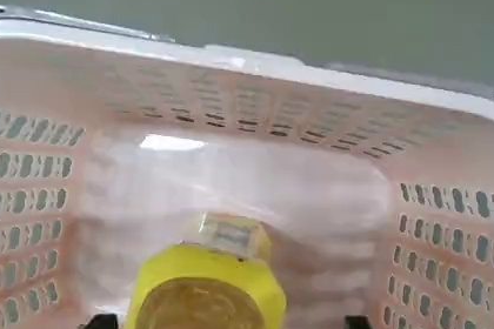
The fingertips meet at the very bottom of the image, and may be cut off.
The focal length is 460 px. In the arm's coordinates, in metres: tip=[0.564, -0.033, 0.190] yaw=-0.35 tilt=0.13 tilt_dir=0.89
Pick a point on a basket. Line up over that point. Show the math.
Basket: pixel (18, 114)
Going straight down, the gripper lands at: (233, 328)
Gap right in the picture ≈ -0.116 m
Gap up in the picture ≈ 0.085 m
Picture right, in the arm's axes = (cos(yaw), sin(yaw)) = (cos(-0.35), sin(-0.35)) = (0.939, -0.343)
Picture up, in the arm's axes = (-sin(yaw), cos(yaw)) = (0.343, 0.939)
Move = gap right * picture right + gap up * picture up = -0.116 * (0.939, -0.343) + 0.085 * (0.343, 0.939) = (-0.080, 0.120) m
New position = tip + move = (0.564, -0.033) + (-0.080, 0.120) = (0.484, 0.087) m
Length of the move = sqrt((-0.080)^2 + 0.120^2) = 0.144 m
Lined up to begin with (within 0.02 m)? 0.144 >= 0.02, so no
